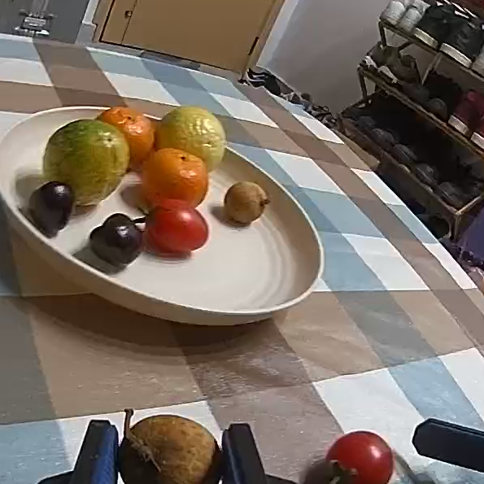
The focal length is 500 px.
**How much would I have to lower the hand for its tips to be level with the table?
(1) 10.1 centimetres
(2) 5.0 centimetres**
2

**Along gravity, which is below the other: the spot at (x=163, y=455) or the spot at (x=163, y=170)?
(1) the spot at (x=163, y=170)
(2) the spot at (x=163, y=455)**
1

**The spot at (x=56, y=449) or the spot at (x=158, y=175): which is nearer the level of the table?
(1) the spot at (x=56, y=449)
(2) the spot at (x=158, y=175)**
1

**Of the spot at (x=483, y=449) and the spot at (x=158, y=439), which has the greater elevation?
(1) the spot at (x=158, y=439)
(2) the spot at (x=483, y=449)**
1

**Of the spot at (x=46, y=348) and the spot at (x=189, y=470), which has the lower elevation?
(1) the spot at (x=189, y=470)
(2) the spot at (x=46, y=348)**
2

